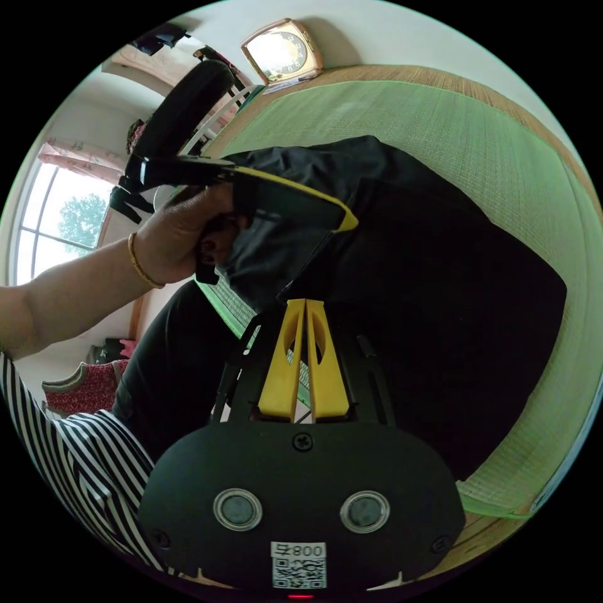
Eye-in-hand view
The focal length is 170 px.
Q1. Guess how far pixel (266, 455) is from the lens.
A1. 4.0 cm

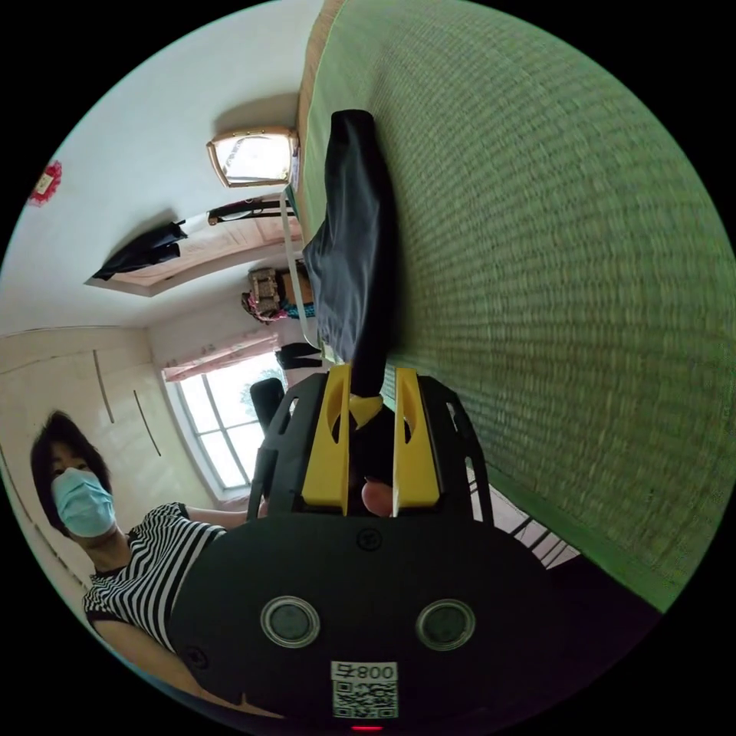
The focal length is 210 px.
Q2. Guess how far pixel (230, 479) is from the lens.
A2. 421.9 cm

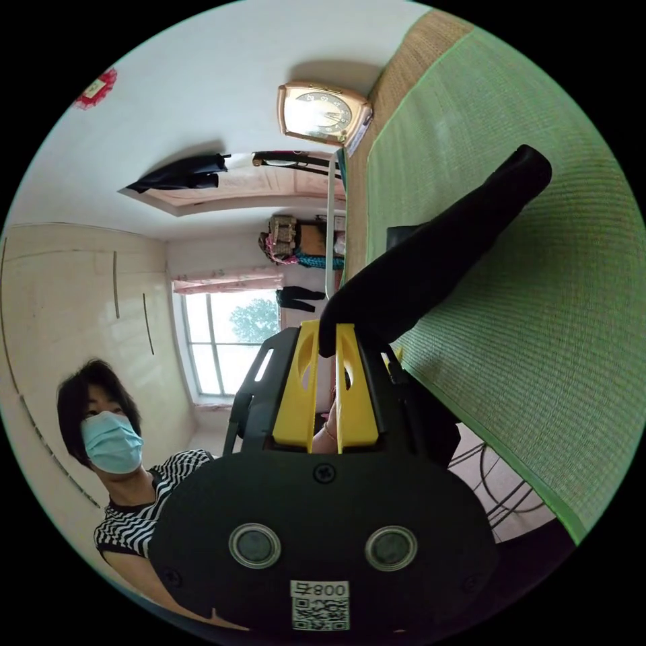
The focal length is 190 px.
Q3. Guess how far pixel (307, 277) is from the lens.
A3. 367.9 cm

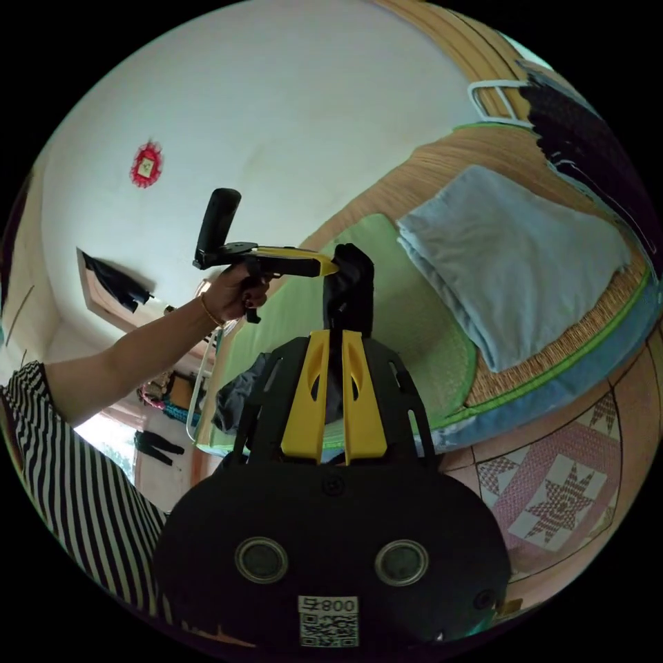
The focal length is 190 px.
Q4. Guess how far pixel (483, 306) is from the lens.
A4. 24.5 cm

